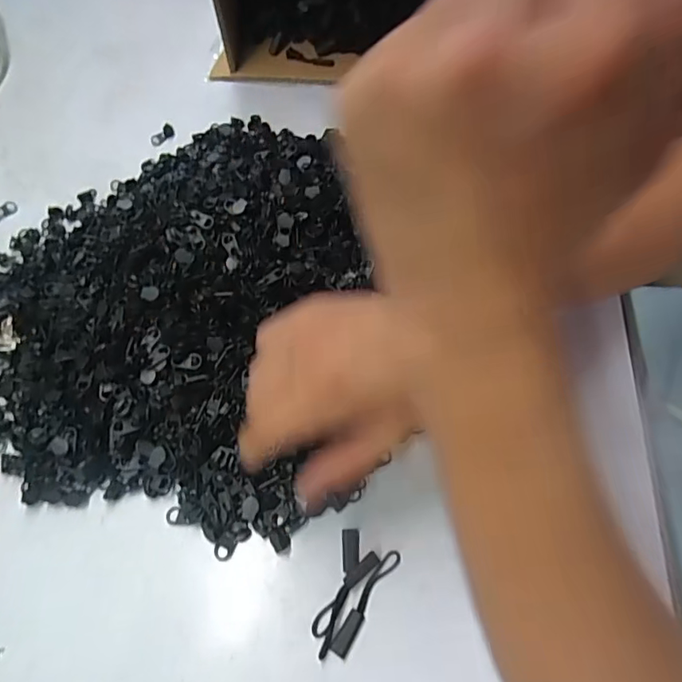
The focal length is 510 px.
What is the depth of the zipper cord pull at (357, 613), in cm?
28.8
